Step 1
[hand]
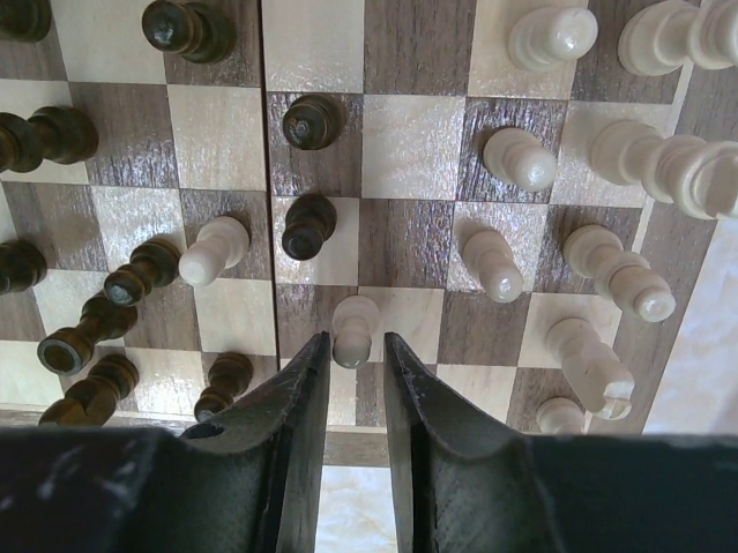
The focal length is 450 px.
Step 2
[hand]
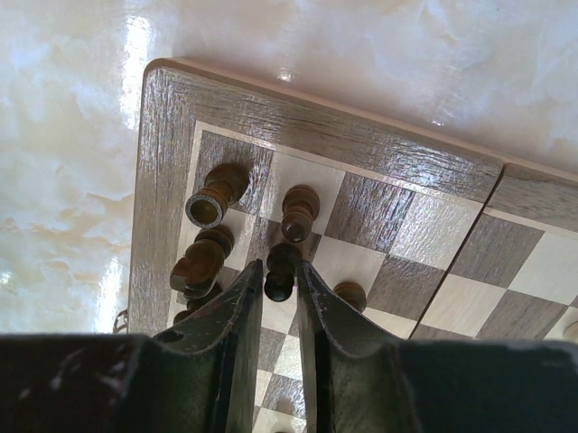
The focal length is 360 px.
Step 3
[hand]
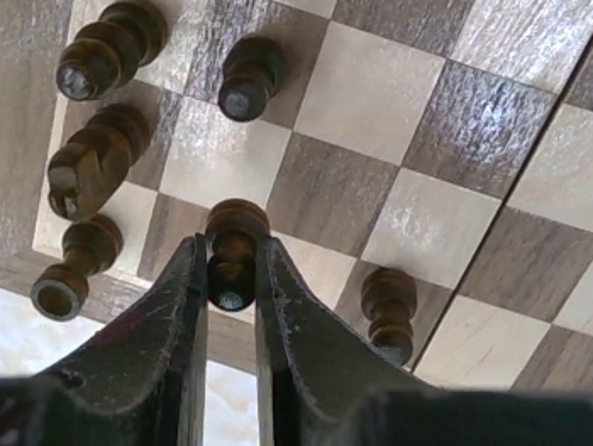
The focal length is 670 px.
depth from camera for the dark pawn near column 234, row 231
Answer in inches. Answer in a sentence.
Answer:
It's roughly 6 inches from the lens.
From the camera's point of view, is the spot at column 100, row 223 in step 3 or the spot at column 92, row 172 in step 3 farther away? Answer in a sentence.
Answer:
That would be the spot at column 100, row 223 in step 3.
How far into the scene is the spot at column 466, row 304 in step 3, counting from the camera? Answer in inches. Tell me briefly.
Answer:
8 inches, roughly.
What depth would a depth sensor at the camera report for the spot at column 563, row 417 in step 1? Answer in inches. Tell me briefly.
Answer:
7 inches, roughly.
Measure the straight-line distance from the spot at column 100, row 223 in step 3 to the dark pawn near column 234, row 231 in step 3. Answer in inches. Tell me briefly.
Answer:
Estimated: 2 inches.
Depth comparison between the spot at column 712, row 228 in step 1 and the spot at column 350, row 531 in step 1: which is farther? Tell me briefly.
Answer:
Probably the spot at column 350, row 531 in step 1.
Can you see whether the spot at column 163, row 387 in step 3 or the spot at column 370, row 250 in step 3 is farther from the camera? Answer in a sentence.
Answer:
It's the spot at column 370, row 250 in step 3.
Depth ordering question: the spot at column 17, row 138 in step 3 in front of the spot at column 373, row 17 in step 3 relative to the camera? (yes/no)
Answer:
no
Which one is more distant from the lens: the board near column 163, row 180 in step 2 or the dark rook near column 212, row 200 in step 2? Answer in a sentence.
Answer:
I think the board.
